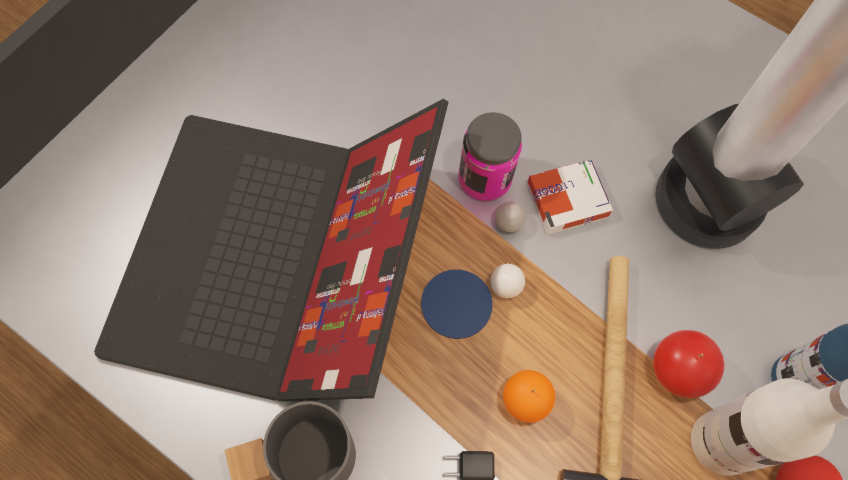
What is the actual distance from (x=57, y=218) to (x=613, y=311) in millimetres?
717

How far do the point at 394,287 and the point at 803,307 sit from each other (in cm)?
54.9

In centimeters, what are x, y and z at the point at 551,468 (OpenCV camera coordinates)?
(14.9, 26.6, 92.9)

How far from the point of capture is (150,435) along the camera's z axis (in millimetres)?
932

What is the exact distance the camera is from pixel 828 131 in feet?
3.625

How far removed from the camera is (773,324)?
1.001 metres

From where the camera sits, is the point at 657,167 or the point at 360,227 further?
the point at 657,167

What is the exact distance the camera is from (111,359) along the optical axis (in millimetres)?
952

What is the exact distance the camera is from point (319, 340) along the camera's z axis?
90.4 centimetres

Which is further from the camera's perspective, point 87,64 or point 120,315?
point 87,64

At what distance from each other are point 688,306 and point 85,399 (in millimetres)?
1280

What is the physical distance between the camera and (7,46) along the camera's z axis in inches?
36.54

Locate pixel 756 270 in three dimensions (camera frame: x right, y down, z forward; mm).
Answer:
(429, 39, 1027)

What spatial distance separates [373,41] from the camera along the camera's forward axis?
44.92 inches

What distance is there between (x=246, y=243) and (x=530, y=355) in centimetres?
38.3

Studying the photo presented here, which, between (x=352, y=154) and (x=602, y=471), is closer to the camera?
(x=602, y=471)

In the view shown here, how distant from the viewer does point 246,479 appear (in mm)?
877
